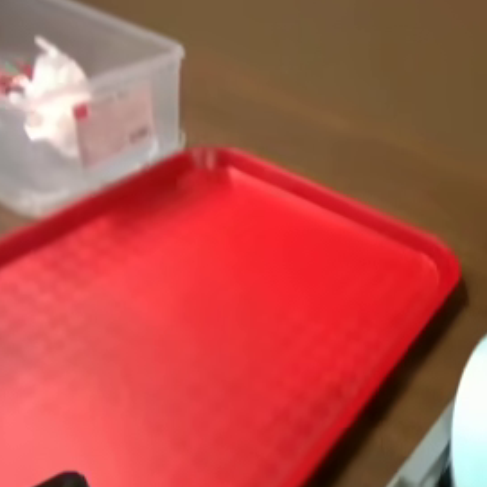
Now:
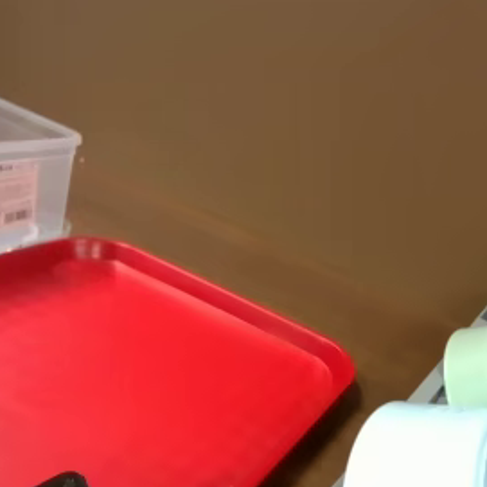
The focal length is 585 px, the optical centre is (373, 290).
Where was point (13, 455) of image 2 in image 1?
[175, 365]
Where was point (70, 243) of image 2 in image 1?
[188, 155]
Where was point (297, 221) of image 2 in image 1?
[397, 107]
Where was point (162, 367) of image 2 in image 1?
[284, 275]
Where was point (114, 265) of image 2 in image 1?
[228, 171]
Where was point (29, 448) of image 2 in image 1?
[186, 358]
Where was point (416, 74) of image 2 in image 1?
out of view
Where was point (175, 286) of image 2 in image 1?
[286, 190]
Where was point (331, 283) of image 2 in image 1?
[434, 170]
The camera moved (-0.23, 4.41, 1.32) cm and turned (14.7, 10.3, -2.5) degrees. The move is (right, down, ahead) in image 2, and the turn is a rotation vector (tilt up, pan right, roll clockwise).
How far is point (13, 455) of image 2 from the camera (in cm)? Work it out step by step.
Match in image 1: (175, 365)
Lens distortion: small
With the camera's turn undone = (175, 365) rotated by (-14.7, -10.3, 2.5) degrees = (21, 528)
Disparity in y = 528 - 455 = 73 px
Pixels from centre = 528 - 290 = 238 px
Depth = (focal length × move down - pixels from centre × move ahead) / disparity = (585 × 4.41 - 238 × 1.32) / 73 = (2579.85 - 314.16) / 73 = 2265.69 / 73 = 31.0 cm
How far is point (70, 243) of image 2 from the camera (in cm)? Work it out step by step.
Match in image 1: (188, 155)
Lens distortion: small
With the camera's turn undone = (188, 155) rotated by (-14.7, -10.3, 2.5) degrees = (74, 293)
Disparity in y = 293 - 243 = 50 px
Pixels from centre = 293 - 290 = 3 px
Depth = (focal length × move down - pixels from centre × move ahead) / disparity = (585 × 4.41 - 3 × 1.32) / 50 = (2579.85 - 3.96) / 50 = 2575.89 / 50 = 51.5 cm
